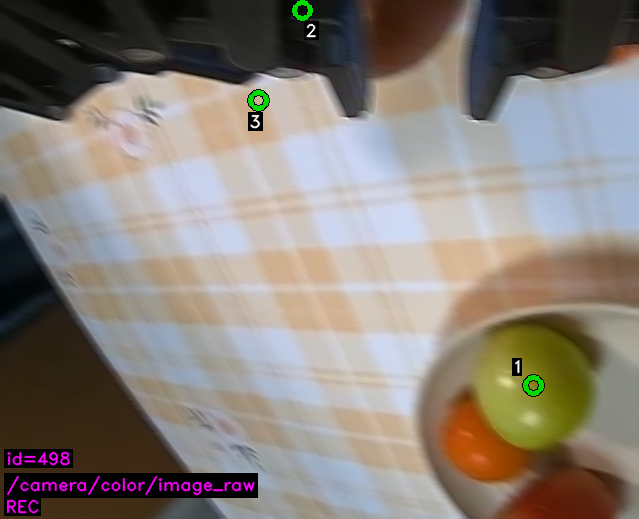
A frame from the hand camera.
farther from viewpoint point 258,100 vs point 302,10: Point 258,100.
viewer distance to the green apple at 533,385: 9 in.
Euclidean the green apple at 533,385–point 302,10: 7 in.
